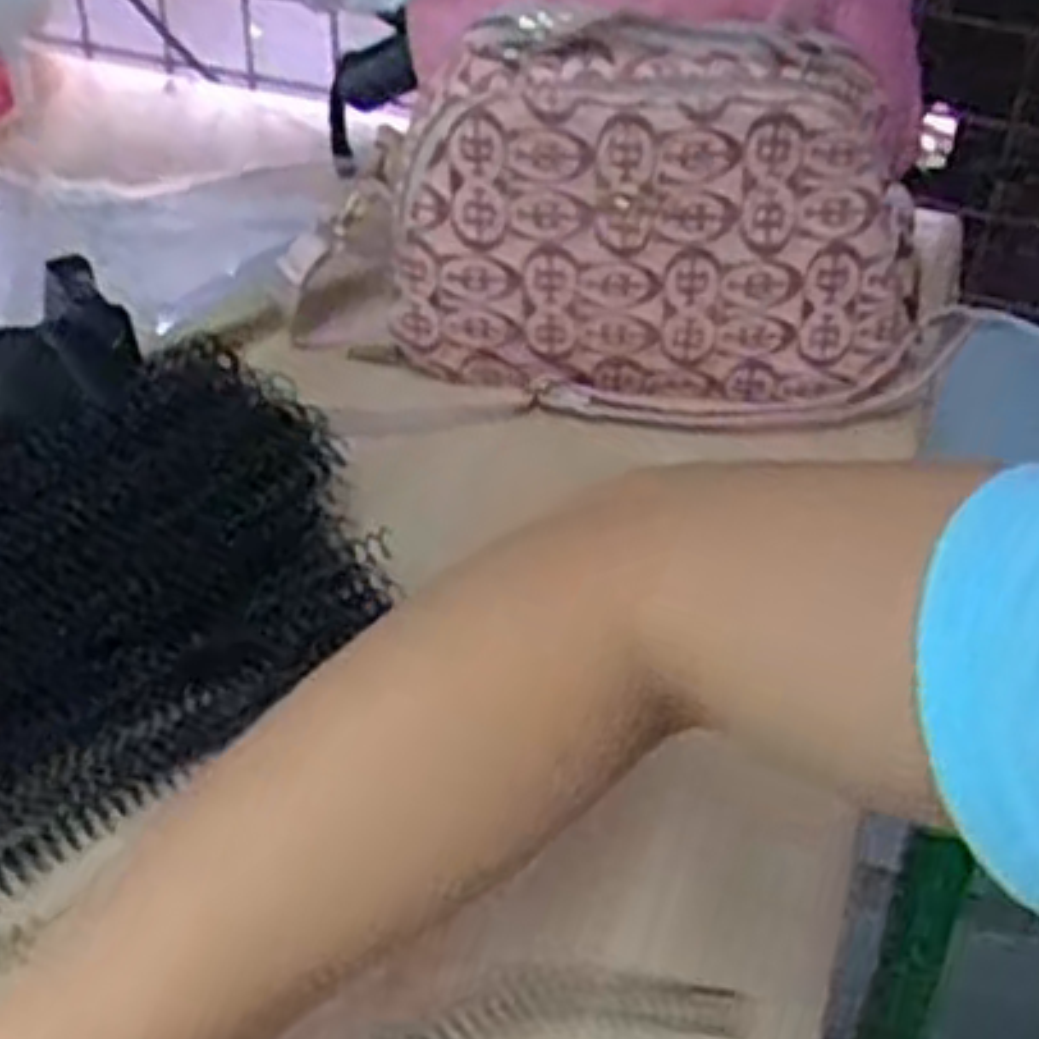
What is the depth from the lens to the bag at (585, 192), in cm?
67.4
